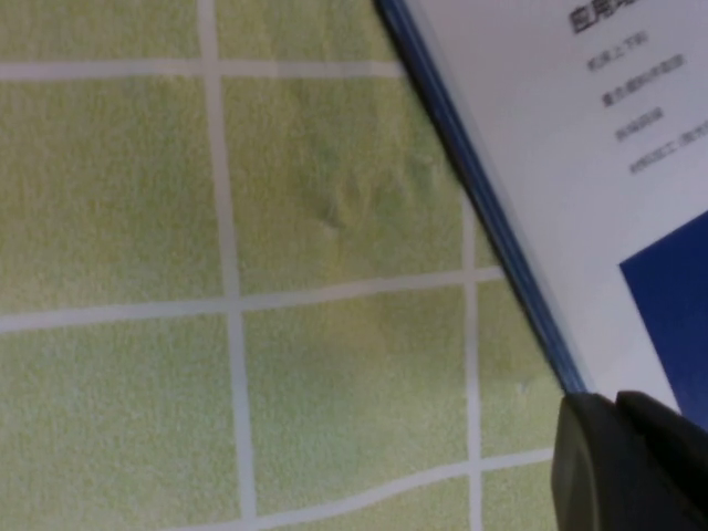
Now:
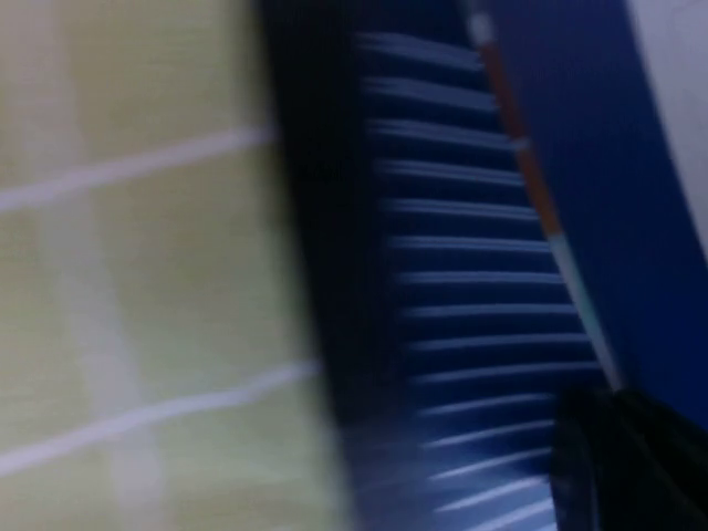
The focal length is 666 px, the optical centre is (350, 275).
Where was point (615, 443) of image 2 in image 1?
on the gripper
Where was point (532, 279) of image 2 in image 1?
out of view
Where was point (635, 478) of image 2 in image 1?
on the gripper
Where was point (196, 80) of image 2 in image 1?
out of view
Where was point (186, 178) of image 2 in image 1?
out of view
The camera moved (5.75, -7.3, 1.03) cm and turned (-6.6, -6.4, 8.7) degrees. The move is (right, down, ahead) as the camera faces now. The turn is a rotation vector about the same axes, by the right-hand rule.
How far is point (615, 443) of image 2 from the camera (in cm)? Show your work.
Same point in image 1: it moves with the camera, so can't triangulate
Depth ≈ 9.2 cm
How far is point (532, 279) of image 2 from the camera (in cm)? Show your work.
Same point in image 1: out of view, so can't triangulate
Depth ≈ 12.1 cm
